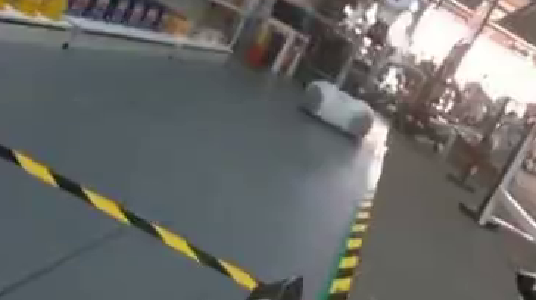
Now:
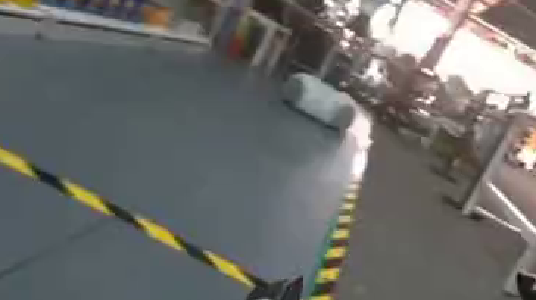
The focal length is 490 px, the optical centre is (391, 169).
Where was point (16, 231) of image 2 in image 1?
[37, 239]
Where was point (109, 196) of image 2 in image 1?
[127, 204]
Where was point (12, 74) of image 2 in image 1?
[38, 83]
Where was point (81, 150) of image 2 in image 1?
[102, 158]
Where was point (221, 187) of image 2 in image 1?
[237, 195]
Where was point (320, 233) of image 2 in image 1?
[334, 242]
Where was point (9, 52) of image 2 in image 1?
[36, 61]
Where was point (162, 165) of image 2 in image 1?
[180, 173]
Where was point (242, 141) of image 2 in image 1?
[259, 149]
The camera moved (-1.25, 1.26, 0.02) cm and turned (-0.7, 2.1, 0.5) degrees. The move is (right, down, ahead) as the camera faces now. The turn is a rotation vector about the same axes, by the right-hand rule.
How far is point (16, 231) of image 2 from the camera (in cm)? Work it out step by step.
Match in image 1: (37, 239)
Lens distortion: too large to triangulate
Estimated depth: about 91.4 cm
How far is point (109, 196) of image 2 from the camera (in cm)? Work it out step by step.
Match in image 1: (127, 204)
Lens distortion: small
Without the rotation = (127, 204) rotated by (0.7, -2.1, -0.5) degrees = (104, 201)
Shift in x = 104 - 109 = -5 px, too small to triangulate
Estimated depth: about 122.0 cm
